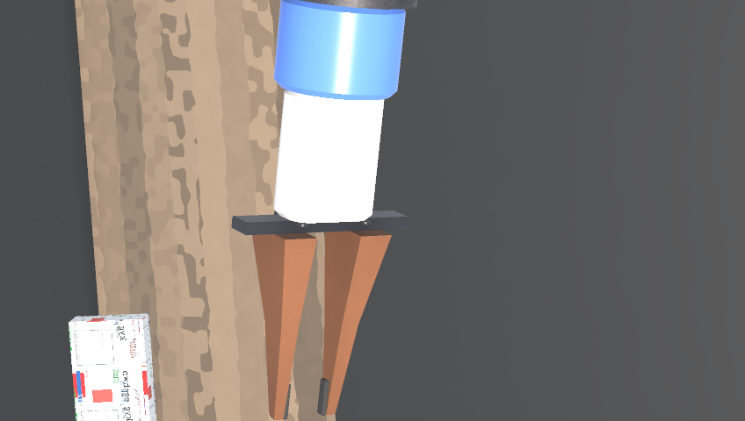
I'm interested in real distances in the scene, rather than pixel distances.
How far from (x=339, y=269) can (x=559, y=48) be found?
15.9 centimetres

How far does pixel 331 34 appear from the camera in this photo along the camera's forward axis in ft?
2.81

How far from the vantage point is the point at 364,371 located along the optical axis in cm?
104.5

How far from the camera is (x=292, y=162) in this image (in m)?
0.88

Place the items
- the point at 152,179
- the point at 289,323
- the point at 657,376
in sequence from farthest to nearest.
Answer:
the point at 152,179, the point at 657,376, the point at 289,323

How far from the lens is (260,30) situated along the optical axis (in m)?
4.08

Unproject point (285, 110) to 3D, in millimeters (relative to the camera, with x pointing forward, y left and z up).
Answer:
(882, 40, 45)

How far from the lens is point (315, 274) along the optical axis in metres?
4.08

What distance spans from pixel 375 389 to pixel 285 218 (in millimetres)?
185

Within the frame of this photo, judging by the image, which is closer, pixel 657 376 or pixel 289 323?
pixel 289 323

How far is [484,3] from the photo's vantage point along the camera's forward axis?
3.198 ft

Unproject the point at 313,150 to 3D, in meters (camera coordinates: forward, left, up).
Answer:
(0.875, 0.027, 0.027)

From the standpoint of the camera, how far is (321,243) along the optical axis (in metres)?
4.06

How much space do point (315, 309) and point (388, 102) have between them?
3.10 metres

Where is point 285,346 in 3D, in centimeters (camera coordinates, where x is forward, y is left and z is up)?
(89.9, 4.1, -6.4)

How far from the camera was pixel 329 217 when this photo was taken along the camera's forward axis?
0.89 meters

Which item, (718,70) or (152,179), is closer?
(718,70)

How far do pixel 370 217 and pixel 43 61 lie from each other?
3.53 m

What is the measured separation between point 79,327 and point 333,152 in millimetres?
1534

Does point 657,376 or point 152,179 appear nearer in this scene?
point 657,376

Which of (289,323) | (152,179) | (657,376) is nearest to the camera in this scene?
(289,323)

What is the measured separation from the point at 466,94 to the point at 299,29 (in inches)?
5.96

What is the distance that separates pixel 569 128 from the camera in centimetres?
96.1
